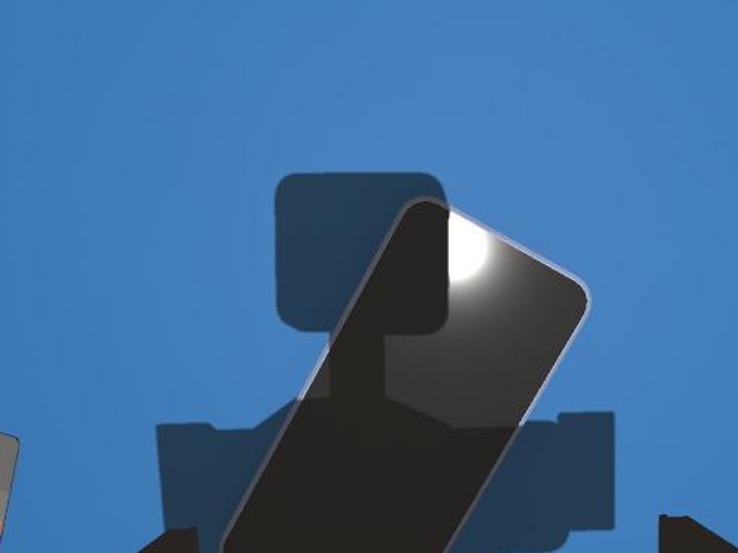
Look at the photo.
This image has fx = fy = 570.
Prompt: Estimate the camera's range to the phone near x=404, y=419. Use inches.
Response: About 7.8 inches.

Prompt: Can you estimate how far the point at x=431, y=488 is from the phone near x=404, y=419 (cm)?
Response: My estimate is 2.7 centimeters.

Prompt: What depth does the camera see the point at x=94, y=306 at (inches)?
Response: Somewhere near 8.5 inches.

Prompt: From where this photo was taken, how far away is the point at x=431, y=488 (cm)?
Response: Depth: 19.8 centimeters.

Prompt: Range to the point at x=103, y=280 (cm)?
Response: 21.4 centimeters, roughly.

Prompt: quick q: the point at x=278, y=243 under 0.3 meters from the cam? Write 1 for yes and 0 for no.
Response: 1

